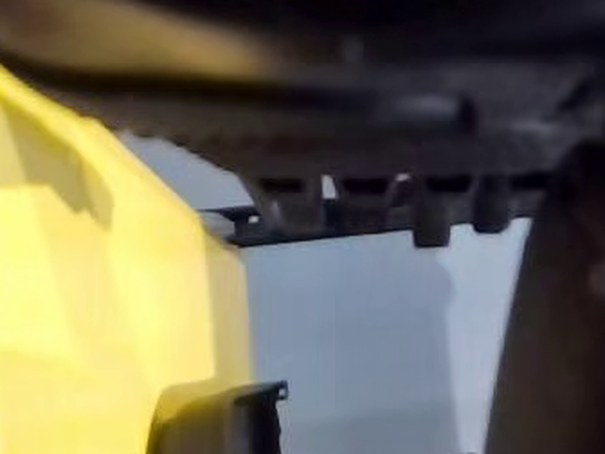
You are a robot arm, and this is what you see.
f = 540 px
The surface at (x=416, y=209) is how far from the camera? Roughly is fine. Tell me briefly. I'd estimate 111 mm.
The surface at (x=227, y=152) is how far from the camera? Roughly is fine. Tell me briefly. I'd estimate 72 mm.
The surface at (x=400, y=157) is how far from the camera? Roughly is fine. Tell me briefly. I'd estimate 70 mm.
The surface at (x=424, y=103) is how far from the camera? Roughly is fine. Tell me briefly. I'd estimate 54 mm.
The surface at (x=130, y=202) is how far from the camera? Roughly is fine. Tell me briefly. I'd estimate 314 mm.
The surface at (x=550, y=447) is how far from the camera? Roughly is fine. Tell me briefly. I'd estimate 51 mm.
